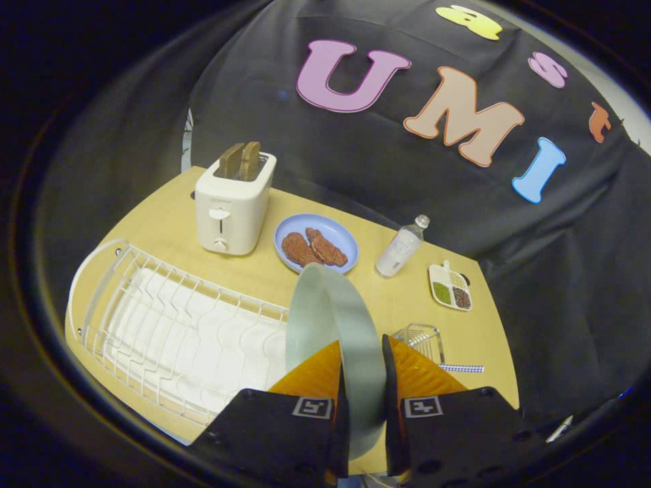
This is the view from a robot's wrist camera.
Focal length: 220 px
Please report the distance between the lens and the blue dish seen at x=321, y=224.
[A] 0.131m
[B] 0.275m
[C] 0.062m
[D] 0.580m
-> D
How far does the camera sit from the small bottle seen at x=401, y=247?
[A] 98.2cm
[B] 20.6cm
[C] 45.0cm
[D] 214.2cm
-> C
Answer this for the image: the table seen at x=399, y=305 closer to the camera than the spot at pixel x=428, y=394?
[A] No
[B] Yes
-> A
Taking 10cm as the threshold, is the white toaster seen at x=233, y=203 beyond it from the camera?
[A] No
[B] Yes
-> B
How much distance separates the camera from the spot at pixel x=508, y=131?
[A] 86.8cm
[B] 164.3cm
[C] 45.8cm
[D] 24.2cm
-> C
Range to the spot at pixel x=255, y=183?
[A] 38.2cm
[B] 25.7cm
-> A
